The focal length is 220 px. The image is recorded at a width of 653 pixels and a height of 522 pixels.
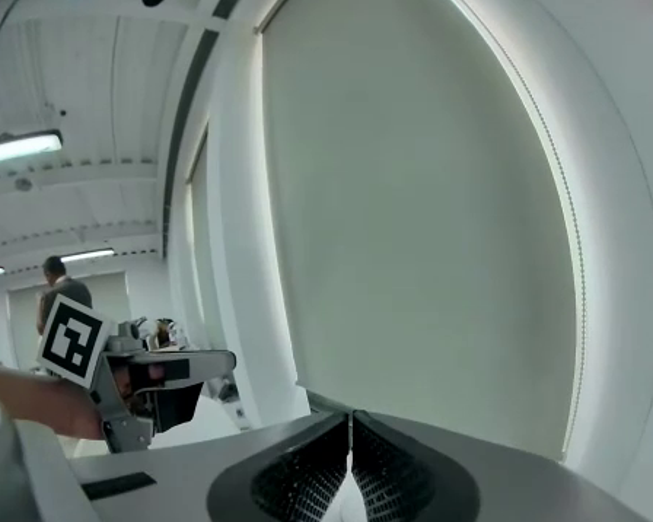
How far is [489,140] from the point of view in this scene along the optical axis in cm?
27.0

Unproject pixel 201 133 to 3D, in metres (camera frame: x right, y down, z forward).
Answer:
(-1.021, -1.072, 1.632)

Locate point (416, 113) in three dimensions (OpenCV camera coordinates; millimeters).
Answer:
(157, -279, 361)

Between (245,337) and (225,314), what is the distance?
147mm

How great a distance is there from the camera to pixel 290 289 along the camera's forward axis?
0.71m

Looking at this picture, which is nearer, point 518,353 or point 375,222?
point 518,353

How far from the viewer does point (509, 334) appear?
24.7 centimetres

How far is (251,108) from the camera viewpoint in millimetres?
843

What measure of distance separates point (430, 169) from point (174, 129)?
2.37 m

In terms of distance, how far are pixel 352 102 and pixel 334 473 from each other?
0.63 metres

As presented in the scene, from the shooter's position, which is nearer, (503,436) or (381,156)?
(503,436)

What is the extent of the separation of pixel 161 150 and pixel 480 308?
2.85m

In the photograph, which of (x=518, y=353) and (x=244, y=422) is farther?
(x=244, y=422)

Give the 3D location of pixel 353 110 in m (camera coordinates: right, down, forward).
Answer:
(0.056, -0.356, 0.479)

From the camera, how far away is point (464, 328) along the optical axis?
0.992 ft

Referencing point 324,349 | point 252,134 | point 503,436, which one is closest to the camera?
point 503,436

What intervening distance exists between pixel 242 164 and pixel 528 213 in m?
0.84

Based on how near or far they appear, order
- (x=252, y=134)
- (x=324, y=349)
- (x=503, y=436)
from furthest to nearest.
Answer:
(x=252, y=134) → (x=324, y=349) → (x=503, y=436)

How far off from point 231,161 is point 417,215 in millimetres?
695

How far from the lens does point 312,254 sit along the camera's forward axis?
60.6 cm

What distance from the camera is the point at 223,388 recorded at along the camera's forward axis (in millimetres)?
1380

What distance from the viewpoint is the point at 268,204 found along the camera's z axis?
798 millimetres

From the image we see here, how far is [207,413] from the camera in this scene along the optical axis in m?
0.81
